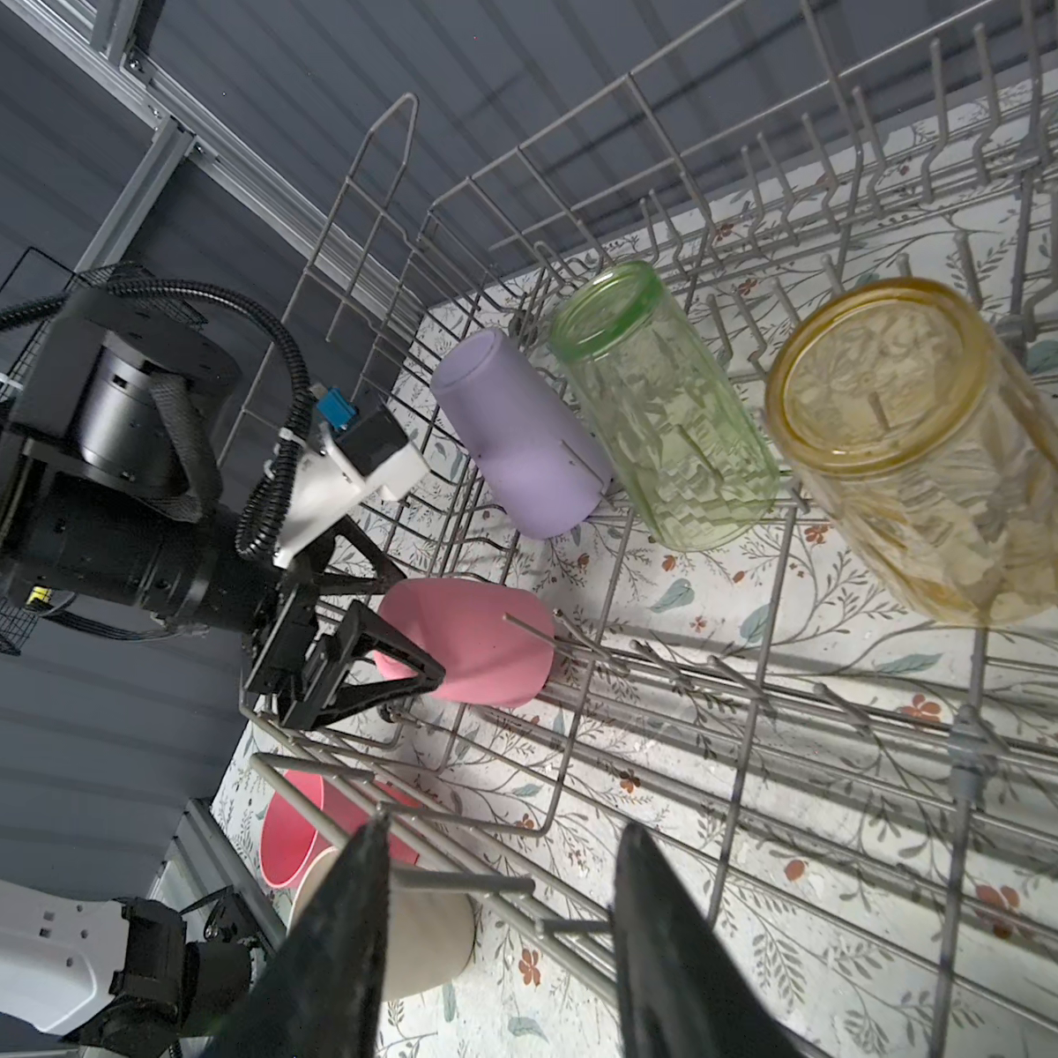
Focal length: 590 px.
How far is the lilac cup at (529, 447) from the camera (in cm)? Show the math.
True size ~ 13.9 cm
Opposite edges: (456, 346), (582, 519)
Apparent size = sqrt((582 - 456)**2 + (519 - 346)**2) = 214 px
Depth = focal length * true size / apparent size = 590 * 13.9 / 214 = 38.3 cm
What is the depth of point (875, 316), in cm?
18.2
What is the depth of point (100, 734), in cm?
72.9
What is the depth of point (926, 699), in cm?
28.1
